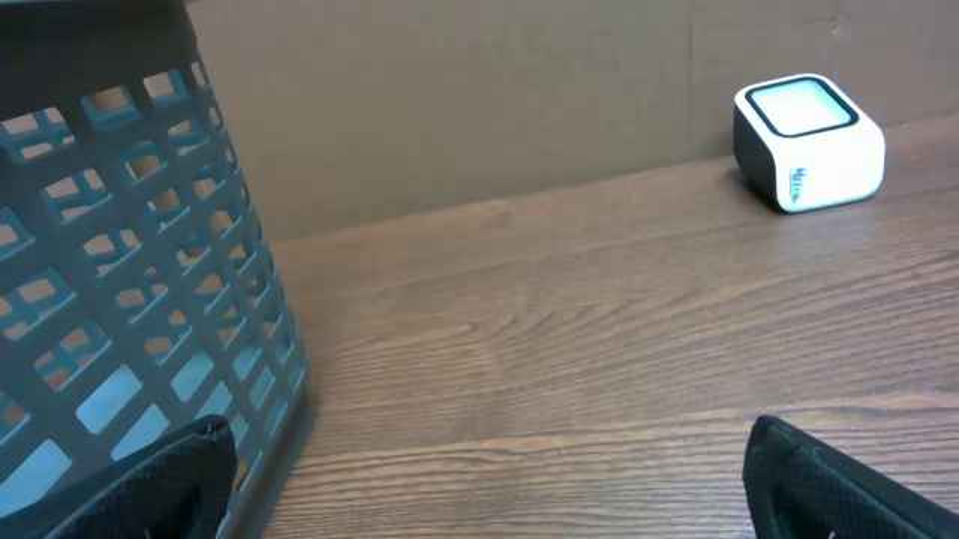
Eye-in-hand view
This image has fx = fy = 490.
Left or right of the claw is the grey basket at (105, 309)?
left

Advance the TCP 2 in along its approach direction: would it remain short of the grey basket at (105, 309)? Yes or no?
Yes

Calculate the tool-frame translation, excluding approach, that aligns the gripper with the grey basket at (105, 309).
Left by 6.0 in and down by 1.1 in

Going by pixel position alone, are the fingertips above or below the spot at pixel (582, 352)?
Below

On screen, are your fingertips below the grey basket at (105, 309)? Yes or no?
Yes

